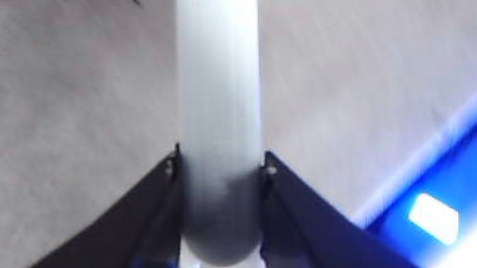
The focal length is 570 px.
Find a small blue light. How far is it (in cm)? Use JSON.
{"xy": [432, 216], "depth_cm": 26.4}
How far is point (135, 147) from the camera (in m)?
0.272
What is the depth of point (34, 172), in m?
0.272
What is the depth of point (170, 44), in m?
0.276
